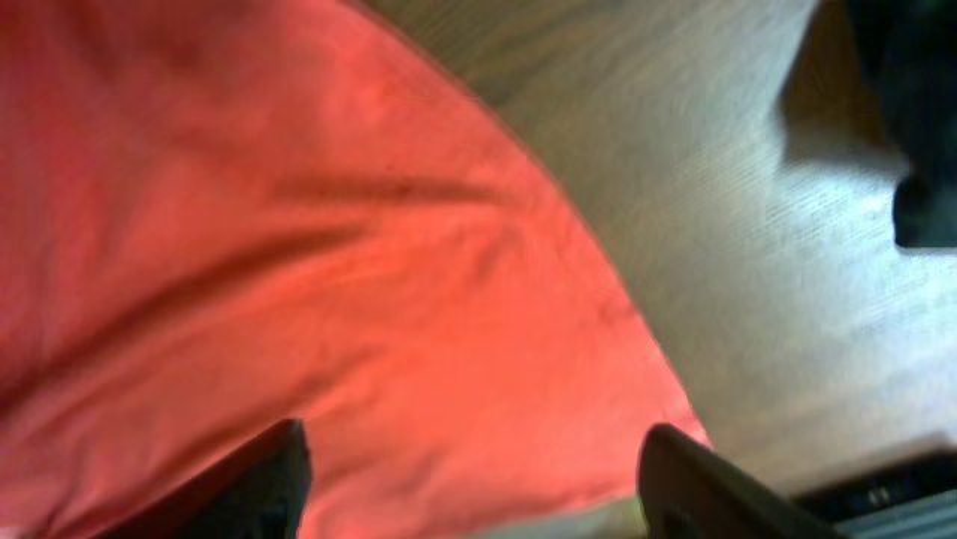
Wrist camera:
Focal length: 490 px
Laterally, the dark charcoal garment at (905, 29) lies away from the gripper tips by 12.9 cm to the right.
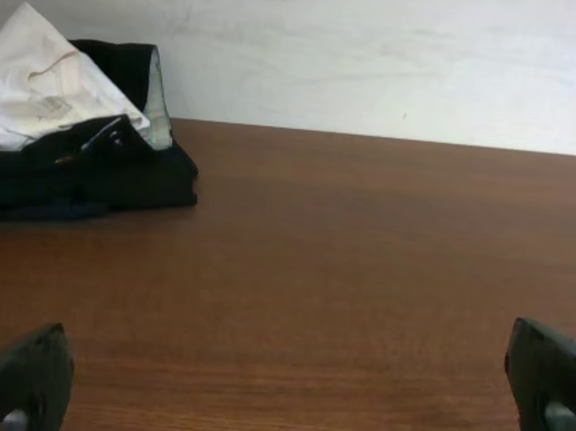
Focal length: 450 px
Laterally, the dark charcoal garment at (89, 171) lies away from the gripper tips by 18.3 cm to the left.
